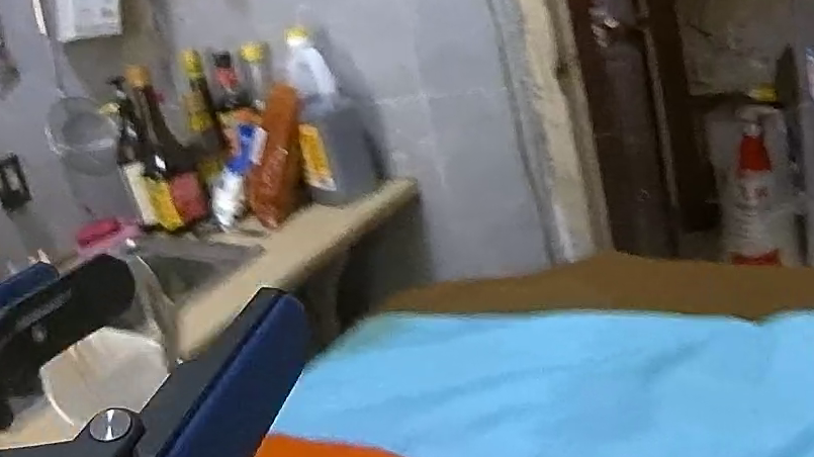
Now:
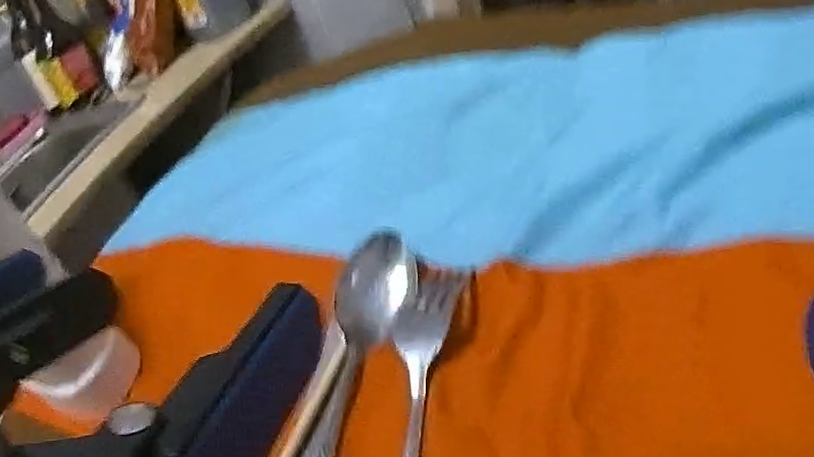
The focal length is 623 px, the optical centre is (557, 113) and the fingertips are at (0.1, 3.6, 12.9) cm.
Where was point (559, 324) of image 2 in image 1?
out of view
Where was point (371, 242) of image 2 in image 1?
out of view
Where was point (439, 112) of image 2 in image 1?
[638, 366]
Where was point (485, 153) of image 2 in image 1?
[685, 412]
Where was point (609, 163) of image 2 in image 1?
[803, 434]
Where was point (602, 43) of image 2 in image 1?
[785, 319]
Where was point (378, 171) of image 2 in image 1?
[580, 414]
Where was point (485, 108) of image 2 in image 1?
[682, 369]
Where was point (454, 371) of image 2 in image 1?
out of view
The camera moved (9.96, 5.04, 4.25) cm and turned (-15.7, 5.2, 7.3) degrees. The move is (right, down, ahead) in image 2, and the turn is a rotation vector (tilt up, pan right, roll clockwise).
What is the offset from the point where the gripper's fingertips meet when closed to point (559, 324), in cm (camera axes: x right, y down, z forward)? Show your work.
In image 1: out of view, so can't triangulate
Estimated depth ≈ 23.3 cm
Right of the camera ≈ 0.1 cm
Down from the camera ≈ 8.2 cm
Offset = (right, down, depth) − fingertips = (0.1, 8.2, 23.3) − (0.1, 3.6, 12.9) = (0.0, 4.6, 10.4) cm
Would closing now pinch that exact spot? no
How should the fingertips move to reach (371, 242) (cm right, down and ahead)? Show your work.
In image 1: out of view, so can't triangulate
Estimated depth ≈ 27.4 cm
Right of the camera ≈ -8.6 cm
Down from the camera ≈ 5.9 cm
Offset = (right, down, depth) − fingertips = (-8.6, 5.9, 27.4) − (0.1, 3.6, 12.9) = (-8.7, 2.3, 14.5) cm
Would closing now pinch that exact spot? no
